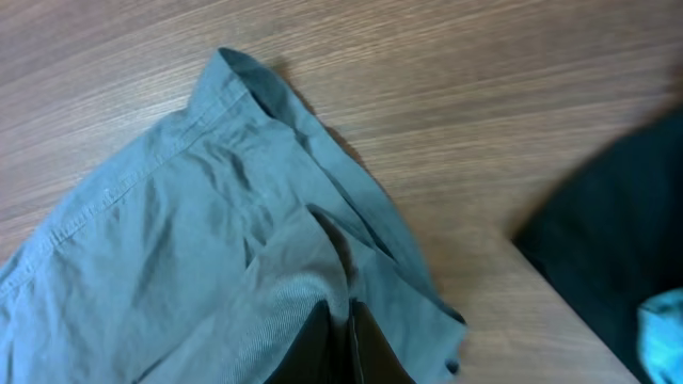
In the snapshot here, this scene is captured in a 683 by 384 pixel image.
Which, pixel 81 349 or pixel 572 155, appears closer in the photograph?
pixel 572 155

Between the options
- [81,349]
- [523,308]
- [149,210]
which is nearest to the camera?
[523,308]

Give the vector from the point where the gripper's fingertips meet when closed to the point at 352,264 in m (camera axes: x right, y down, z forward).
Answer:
(0.010, 0.012, 0.129)

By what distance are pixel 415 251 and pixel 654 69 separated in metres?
0.171

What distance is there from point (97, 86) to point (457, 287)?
356 mm

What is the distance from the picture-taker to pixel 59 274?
32.3 centimetres

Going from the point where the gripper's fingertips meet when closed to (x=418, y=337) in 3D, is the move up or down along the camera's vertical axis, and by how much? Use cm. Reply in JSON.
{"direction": "down", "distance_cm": 5.8}

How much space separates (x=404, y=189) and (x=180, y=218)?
180mm

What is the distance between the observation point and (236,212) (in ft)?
0.862

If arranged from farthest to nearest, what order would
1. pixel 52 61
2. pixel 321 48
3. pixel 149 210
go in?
1. pixel 52 61
2. pixel 149 210
3. pixel 321 48

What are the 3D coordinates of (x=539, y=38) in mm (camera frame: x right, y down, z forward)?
(124, -93, 211)

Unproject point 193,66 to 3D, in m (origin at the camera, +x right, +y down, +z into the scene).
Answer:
(-0.121, -0.104, 0.288)

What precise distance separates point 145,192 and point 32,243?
159mm

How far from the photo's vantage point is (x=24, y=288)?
338 millimetres

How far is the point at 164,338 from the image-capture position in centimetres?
28.4

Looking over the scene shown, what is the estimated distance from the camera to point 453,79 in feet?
0.742

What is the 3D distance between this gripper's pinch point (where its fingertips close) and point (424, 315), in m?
0.142

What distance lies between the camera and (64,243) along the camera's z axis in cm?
32.3

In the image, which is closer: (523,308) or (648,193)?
(648,193)

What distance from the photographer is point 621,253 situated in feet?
0.630

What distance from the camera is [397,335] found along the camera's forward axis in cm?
21.7

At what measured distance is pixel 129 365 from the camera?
29.6cm

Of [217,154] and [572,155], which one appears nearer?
[572,155]

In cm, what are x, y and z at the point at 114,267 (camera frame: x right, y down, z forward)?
(-19.6, 6.7, 30.1)

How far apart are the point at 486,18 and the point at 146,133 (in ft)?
0.904

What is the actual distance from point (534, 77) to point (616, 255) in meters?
0.114

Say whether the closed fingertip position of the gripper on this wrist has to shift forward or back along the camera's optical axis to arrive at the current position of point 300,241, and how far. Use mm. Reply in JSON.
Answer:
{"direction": "forward", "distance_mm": 141}
